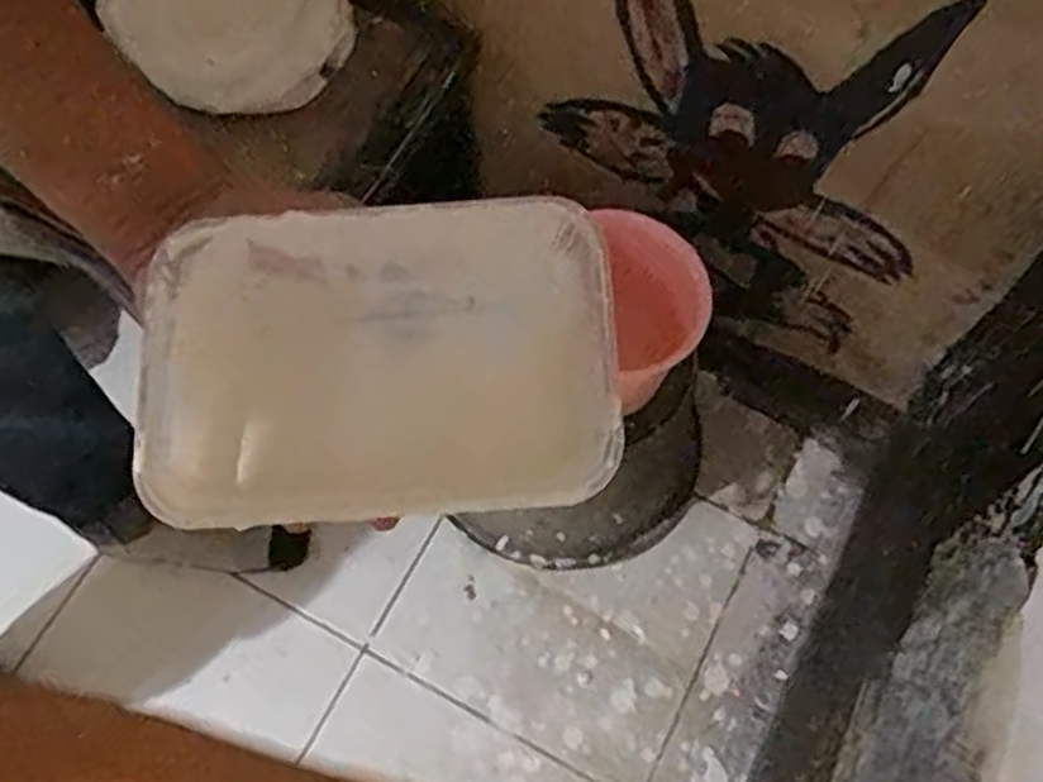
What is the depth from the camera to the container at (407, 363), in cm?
33.8
